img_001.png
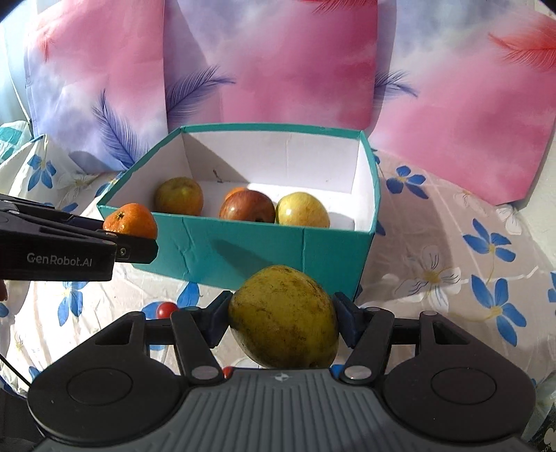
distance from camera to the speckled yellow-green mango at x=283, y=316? approx. 10 cm
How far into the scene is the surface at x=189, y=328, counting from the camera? approx. 8 cm
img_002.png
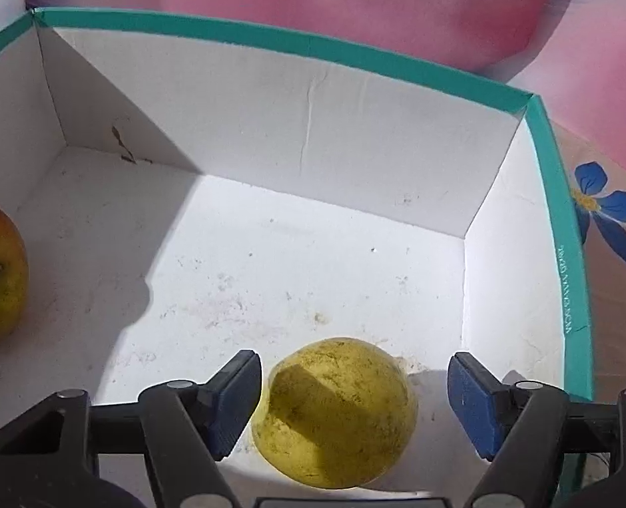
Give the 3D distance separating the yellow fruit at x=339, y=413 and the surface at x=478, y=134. approx. 16 cm
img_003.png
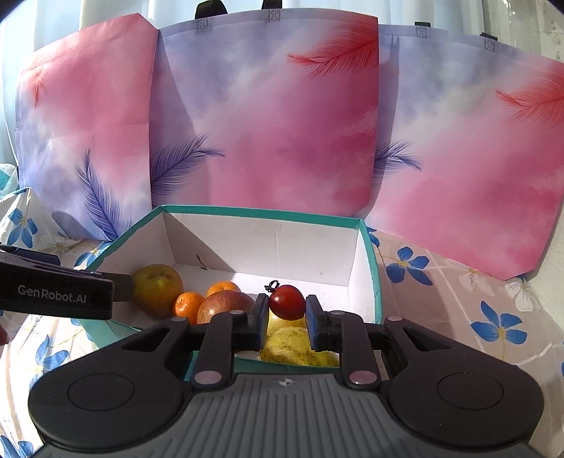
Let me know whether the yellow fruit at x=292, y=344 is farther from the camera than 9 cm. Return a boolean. true
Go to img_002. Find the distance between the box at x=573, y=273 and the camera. approx. 15 cm
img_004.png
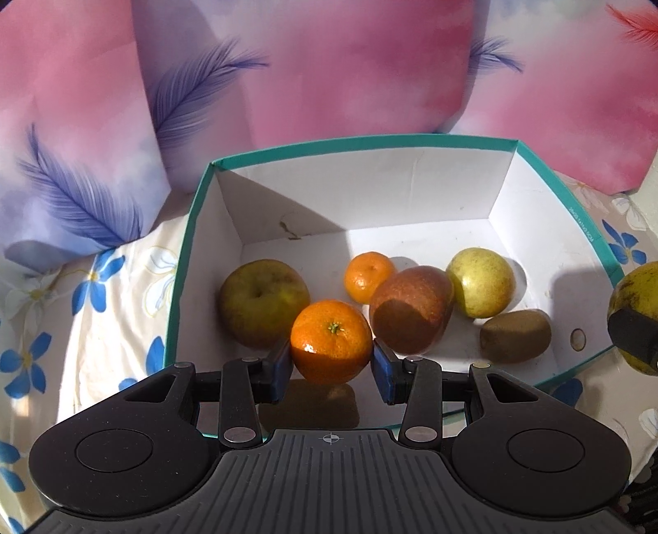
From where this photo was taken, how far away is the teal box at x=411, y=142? approx. 24 cm
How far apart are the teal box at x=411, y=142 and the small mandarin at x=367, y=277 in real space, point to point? approx. 12 cm
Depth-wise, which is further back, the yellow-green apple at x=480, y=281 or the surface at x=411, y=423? the yellow-green apple at x=480, y=281
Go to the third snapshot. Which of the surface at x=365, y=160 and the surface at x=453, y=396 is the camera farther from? the surface at x=365, y=160
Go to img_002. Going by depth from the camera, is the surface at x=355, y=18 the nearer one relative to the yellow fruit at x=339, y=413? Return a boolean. false
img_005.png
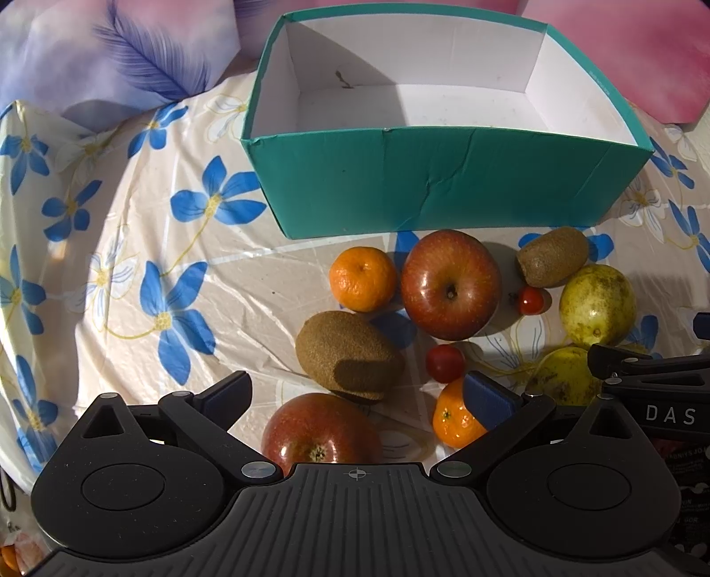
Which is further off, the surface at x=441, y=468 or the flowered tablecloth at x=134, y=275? the flowered tablecloth at x=134, y=275
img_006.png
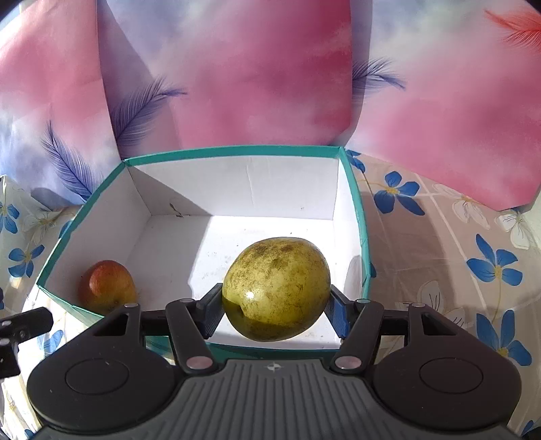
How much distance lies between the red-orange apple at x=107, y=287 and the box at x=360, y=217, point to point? approx. 24 cm
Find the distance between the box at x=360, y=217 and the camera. approx. 18 cm
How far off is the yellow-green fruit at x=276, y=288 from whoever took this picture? approx. 11 cm
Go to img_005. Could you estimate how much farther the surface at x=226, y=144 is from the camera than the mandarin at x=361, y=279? approx. 10 cm
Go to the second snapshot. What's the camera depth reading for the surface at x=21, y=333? approx. 23 cm
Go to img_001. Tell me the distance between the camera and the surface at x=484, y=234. approx. 32 cm
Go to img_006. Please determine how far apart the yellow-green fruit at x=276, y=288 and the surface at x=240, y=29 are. approx. 36 cm
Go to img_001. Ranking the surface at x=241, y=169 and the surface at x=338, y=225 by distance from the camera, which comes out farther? the surface at x=241, y=169
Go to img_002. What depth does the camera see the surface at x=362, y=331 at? approx. 25 cm
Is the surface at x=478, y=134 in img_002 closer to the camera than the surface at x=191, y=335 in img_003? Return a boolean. false
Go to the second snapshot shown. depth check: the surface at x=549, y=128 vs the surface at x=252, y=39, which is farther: the surface at x=252, y=39
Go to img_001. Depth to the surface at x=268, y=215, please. approx. 30 cm
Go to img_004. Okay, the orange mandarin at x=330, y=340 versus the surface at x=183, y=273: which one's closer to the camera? the orange mandarin at x=330, y=340
